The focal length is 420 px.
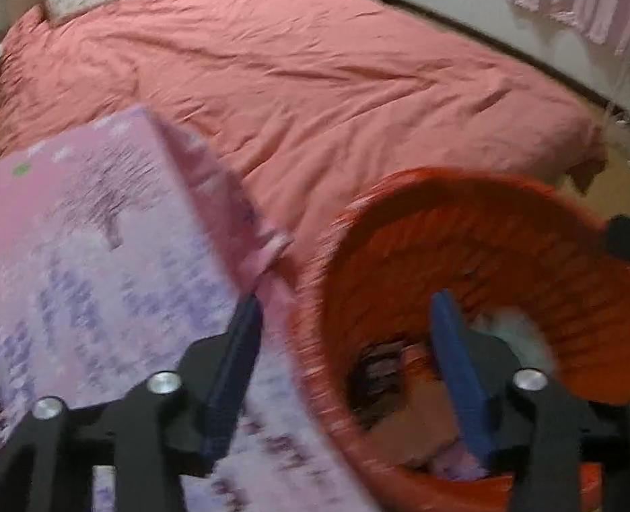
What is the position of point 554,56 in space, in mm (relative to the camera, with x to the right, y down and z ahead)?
(1437, -1168, 1979)

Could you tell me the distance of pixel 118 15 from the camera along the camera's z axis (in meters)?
1.356

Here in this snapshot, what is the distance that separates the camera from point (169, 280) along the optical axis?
247 millimetres

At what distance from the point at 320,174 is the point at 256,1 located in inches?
43.10

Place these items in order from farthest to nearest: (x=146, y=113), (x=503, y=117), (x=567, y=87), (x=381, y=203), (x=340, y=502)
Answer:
(x=567, y=87) > (x=503, y=117) > (x=146, y=113) > (x=381, y=203) > (x=340, y=502)

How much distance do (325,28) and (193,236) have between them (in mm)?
1154

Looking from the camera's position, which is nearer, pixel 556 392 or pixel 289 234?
pixel 556 392

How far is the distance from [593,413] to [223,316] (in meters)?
0.198

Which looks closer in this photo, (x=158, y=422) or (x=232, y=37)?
(x=158, y=422)

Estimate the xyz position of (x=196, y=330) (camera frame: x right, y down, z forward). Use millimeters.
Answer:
(-67, 43, 226)

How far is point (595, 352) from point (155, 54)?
50.45 inches

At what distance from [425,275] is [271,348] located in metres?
0.205

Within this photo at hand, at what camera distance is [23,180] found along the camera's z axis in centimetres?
31.0

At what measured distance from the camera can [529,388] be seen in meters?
0.072

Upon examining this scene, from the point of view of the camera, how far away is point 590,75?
1.846m

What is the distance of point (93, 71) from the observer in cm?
102.8

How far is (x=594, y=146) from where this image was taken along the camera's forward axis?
36.02 inches

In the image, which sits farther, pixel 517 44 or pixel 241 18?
pixel 517 44

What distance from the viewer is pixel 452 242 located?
0.358 metres

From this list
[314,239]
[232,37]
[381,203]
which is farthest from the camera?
[232,37]

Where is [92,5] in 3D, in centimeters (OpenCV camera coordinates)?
(-101.6, -105.1, 139.4)

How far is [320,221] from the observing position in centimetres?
63.4

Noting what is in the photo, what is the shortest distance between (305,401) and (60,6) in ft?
6.371
